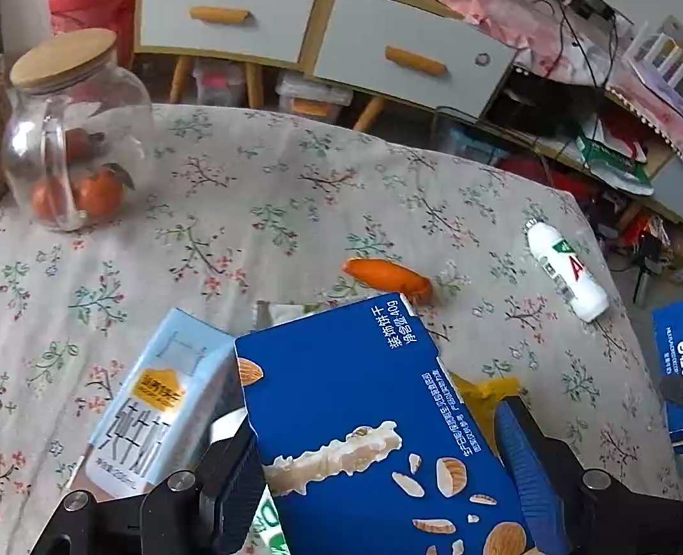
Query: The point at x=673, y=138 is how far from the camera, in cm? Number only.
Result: 63.5
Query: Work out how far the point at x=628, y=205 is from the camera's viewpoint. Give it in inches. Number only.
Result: 34.3
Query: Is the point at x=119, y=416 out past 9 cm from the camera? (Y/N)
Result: Y
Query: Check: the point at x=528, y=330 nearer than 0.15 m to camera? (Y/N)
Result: N
